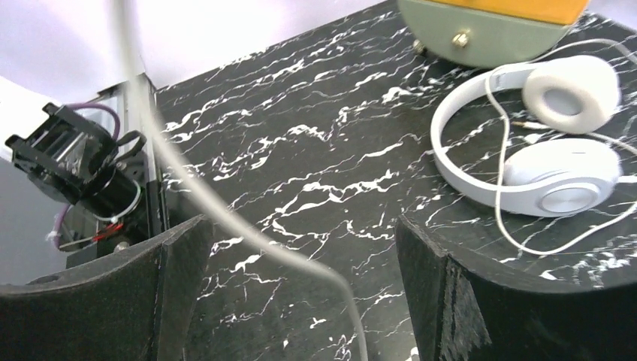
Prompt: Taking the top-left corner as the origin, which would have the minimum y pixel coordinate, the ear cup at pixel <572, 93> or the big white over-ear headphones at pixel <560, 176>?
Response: The ear cup

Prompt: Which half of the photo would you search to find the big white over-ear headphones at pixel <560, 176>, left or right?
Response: Right

